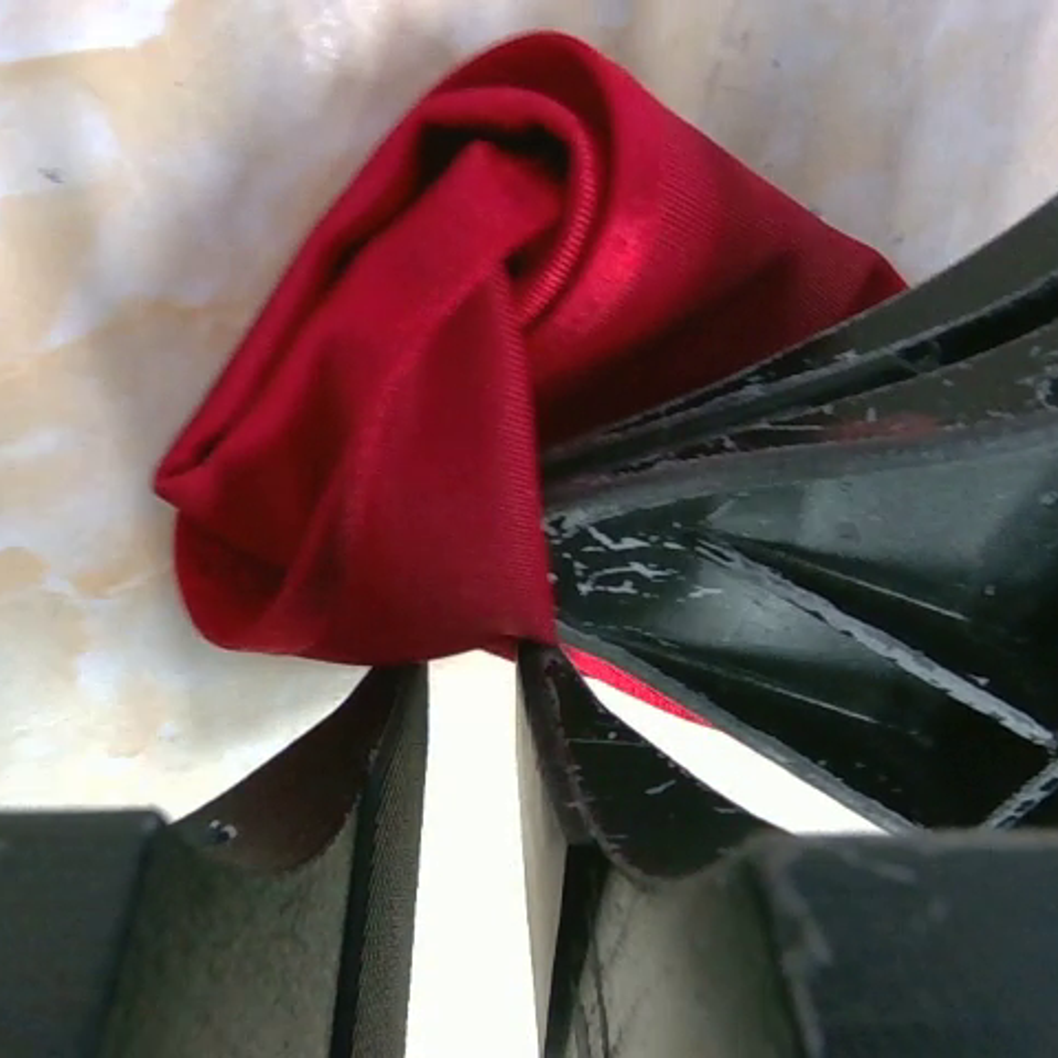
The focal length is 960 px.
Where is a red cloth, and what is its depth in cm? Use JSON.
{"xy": [556, 265], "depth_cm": 10.6}
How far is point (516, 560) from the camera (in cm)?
11.2
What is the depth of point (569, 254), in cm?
10.6
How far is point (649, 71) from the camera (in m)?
0.129
